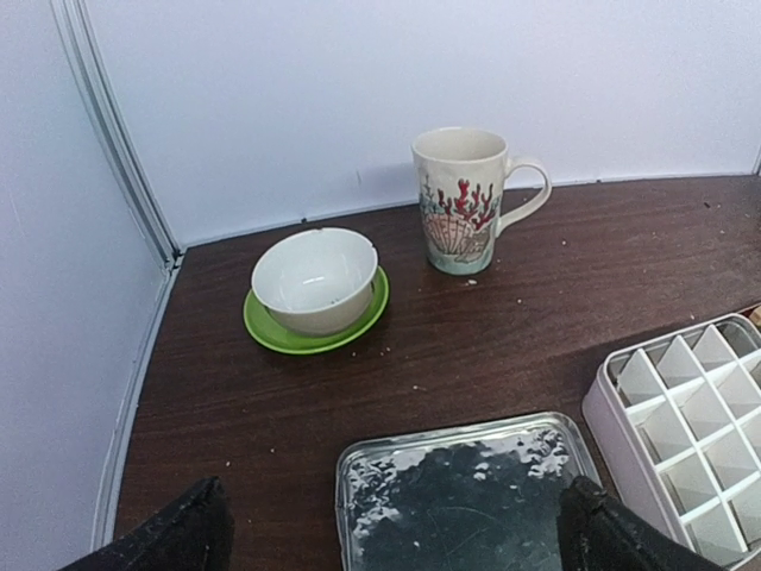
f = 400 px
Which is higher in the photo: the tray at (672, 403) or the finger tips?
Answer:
the tray at (672, 403)
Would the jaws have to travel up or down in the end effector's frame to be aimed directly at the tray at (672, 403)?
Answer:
down
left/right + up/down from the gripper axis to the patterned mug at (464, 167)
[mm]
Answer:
right: 60, then up: 54
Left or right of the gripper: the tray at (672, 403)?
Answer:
right
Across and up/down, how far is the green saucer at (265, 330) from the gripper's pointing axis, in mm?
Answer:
left: 126, then down: 98
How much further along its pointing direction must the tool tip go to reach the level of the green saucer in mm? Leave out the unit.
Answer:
267
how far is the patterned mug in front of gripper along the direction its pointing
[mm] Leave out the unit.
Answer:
287
